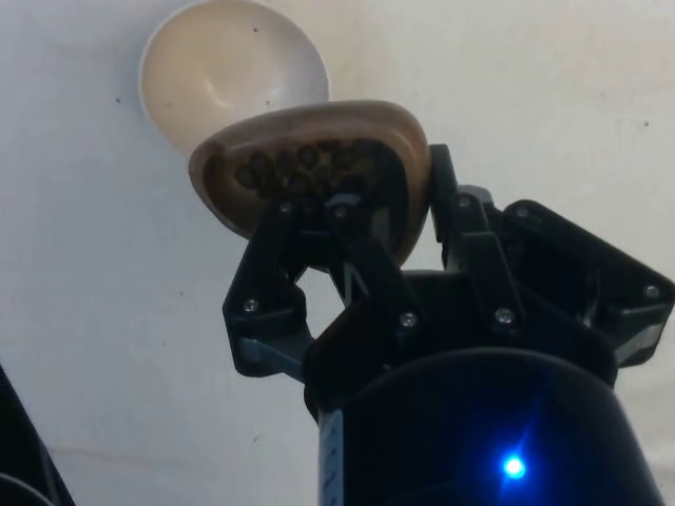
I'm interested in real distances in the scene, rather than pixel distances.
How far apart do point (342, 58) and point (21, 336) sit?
15.59 inches

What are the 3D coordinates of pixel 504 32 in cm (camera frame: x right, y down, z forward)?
(11.4, -16.0, 44.5)

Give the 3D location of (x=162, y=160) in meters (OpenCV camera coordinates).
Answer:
(-0.135, -0.079, 0.494)

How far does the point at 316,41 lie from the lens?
1.453ft

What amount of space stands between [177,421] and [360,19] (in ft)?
1.514

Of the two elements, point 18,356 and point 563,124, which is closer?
point 563,124

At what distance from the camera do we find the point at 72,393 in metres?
0.657

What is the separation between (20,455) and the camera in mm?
715

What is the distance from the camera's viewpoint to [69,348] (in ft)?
2.021

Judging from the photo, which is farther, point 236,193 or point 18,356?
point 18,356

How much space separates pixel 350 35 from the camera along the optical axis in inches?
17.35

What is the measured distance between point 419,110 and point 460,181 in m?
0.074

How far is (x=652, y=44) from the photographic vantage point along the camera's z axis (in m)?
0.456

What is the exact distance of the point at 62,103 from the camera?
0.462 metres

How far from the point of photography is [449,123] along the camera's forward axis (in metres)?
0.487

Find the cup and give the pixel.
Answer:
(312, 169)

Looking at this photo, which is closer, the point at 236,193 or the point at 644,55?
the point at 236,193

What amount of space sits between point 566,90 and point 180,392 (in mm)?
461
